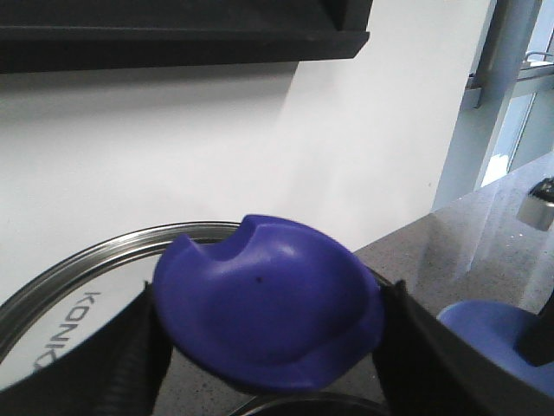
<question>Could you check if the spot at pixel <208, 105> is closer to the camera than 60 centimeters? Format: JSON</question>
<answer>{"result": true}</answer>
<question>Which is closest to the camera between the spot at pixel <441, 315> and the spot at pixel <98, 360>? Format: JSON</question>
<answer>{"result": "spot at pixel <98, 360>"}</answer>
<question>Estimate the camera's range to the spot at pixel <401, 366>. Use cm. Format: JSON</question>
<answer>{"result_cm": 9.5}</answer>
<question>Work out which of the spot at pixel <358, 260> and the spot at pixel <45, 178> is closer to the camera. Format: JSON</question>
<answer>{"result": "spot at pixel <358, 260>"}</answer>
<question>Tell me how far into the scene the spot at pixel <72, 396> sits, measured from the camera. Use cm. Format: JSON</question>
<answer>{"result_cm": 6.3}</answer>
<question>Estimate, in the real 3D scene, the distance from the spot at pixel <98, 360> to the spot at pixel <358, 260>. Use cm. Format: JSON</question>
<answer>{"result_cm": 7.9}</answer>
